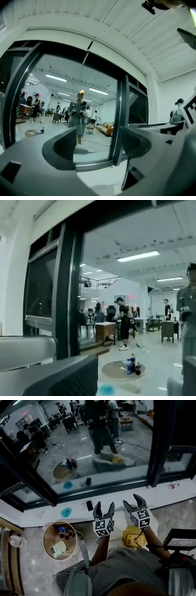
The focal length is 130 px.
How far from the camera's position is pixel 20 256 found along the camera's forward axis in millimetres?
1798

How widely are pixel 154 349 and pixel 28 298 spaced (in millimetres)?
3422

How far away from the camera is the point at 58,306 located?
1.191m

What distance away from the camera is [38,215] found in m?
1.785

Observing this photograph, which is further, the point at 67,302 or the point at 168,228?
the point at 168,228

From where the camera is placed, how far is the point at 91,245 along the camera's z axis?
3.396 m

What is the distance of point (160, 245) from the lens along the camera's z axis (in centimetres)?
290.5

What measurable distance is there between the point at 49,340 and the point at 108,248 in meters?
3.654

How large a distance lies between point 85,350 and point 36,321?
2433mm

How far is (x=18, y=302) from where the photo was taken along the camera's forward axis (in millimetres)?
1776

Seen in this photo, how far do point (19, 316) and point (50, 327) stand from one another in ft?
2.511

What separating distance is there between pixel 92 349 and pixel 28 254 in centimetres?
287.1

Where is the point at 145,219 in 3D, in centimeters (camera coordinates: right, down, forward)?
(80.0, -144.6, 212.3)

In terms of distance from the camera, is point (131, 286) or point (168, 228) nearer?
point (168, 228)

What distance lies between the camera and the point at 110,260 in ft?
13.265

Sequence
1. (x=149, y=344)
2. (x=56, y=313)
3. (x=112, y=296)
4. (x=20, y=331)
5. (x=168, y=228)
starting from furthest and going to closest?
(x=112, y=296) > (x=149, y=344) > (x=168, y=228) > (x=20, y=331) > (x=56, y=313)

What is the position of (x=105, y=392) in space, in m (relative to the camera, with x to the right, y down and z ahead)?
(0.024, 0.917, 1.172)

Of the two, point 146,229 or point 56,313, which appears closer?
point 56,313

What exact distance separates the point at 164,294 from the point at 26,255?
4323 millimetres

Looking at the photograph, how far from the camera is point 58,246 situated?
4.148ft

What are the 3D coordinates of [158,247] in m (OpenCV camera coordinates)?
(1.449, -1.282, 2.971)

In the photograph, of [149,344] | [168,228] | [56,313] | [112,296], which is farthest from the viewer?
[112,296]

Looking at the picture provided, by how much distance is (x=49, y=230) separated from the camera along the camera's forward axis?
1.514m
